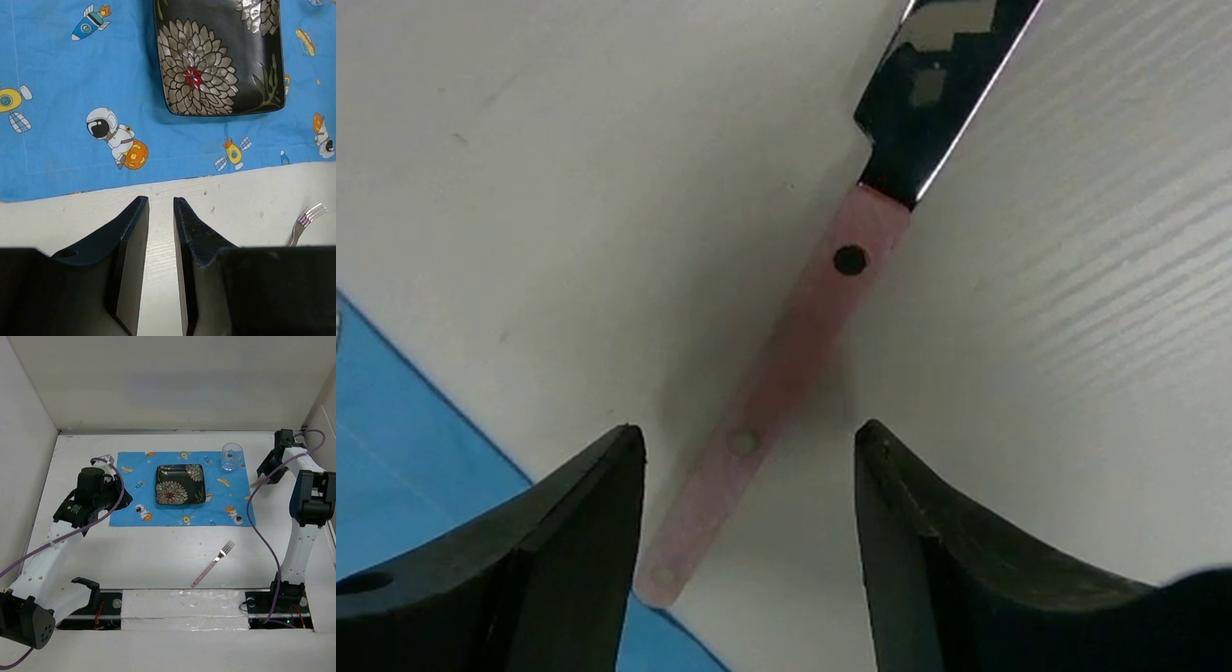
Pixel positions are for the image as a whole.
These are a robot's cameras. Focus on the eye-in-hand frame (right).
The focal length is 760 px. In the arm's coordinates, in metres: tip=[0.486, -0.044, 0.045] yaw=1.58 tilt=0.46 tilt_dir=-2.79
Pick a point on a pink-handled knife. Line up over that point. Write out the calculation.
Pink-handled knife: pixel (817, 304)
Where the gripper would land: (760, 403)
Gap right in the image ≈ 0.012 m
Gap up in the image ≈ 0.024 m
Image right, in the arm's axes = (cos(yaw), sin(yaw)) = (cos(1.58), sin(1.58)) = (-0.009, 1.000)
Image up, in the arm's axes = (-sin(yaw), cos(yaw)) = (-1.000, -0.009)
Move = gap right × image right + gap up × image up = 0.012 × (-0.009, 1.000) + 0.024 × (-1.000, -0.009) = (-0.024, 0.012) m
Target = tip + move = (0.486, -0.044) + (-0.024, 0.012) = (0.462, -0.032) m
Length of the move = √((-0.024)² + 0.012²) = 0.027 m
Already lined up (within 0.02 m)? 0.027 ≥ 0.02, so no
